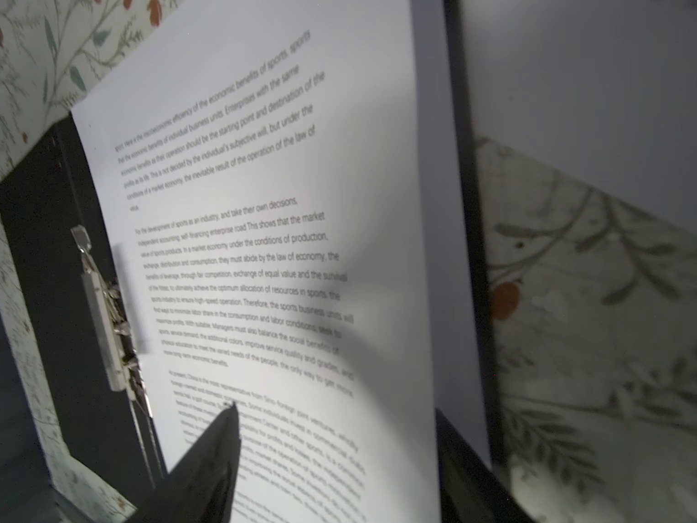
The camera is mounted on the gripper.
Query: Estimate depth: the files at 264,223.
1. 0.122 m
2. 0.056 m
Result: 1
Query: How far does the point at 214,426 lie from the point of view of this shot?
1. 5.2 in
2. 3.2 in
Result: 2
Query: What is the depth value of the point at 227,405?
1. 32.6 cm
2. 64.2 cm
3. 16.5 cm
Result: 3
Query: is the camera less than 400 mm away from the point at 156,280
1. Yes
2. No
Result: 1
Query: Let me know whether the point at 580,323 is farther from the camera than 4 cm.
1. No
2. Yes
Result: 2
